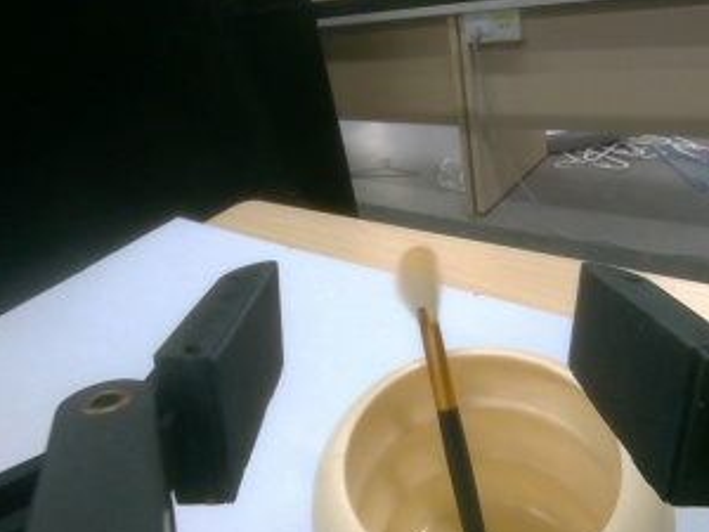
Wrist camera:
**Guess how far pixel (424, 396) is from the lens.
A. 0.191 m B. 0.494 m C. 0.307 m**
A

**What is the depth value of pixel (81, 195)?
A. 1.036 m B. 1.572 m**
A

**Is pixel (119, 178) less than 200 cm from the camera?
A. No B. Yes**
B

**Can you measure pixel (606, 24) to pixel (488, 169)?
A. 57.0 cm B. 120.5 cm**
A

